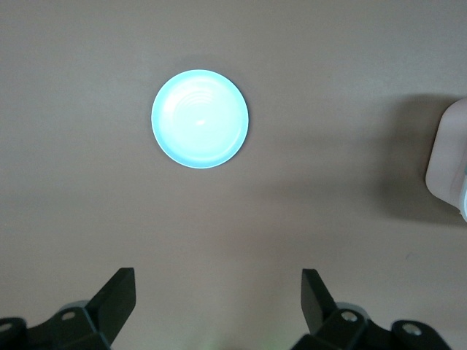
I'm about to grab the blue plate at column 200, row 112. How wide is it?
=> ~18.5 cm
